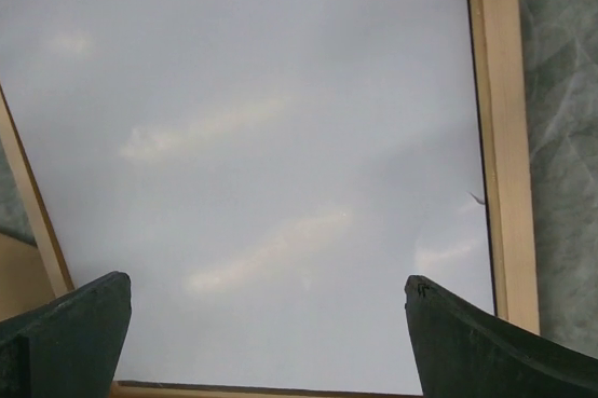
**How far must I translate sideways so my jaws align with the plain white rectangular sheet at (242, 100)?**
20 millimetres to the left.

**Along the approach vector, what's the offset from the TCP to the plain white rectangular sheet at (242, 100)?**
Approx. 158 millimetres.

